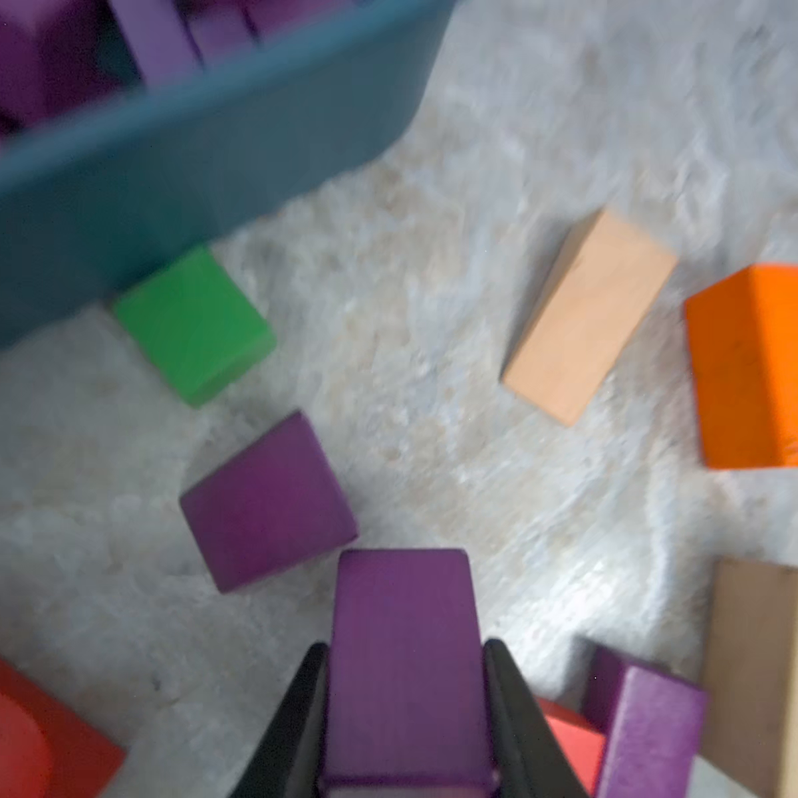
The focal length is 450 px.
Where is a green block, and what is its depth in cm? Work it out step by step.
Pixel: (187, 314)
Edges: (150, 360), (239, 291)
Size in pixels = √((239 - 150)² + (360 - 291)²) = 113 px
Physical size ≈ 2.8 cm
Distance from the camera = focal length × physical size / size in pixels = 450 × 2.8 / 113 = 11.2 cm
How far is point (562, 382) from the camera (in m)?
0.146
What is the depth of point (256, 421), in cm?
13.2
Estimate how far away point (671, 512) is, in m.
0.152
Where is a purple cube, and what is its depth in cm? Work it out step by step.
Pixel: (409, 729)
Edges: (328, 673), (483, 673)
Size in pixels = 483 - 328 = 155 px
Physical size ≈ 2.8 cm
Distance from the camera = focal length × physical size / size in pixels = 450 × 2.8 / 155 = 8.1 cm
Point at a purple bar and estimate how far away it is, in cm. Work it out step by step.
Pixel: (644, 707)
Edges: (589, 720), (699, 739)
Size in pixels = √((699 - 589)² + (739 - 720)²) = 112 px
Physical size ≈ 3.1 cm
Distance from the camera = focal length × physical size / size in pixels = 450 × 3.1 / 112 = 12.5 cm
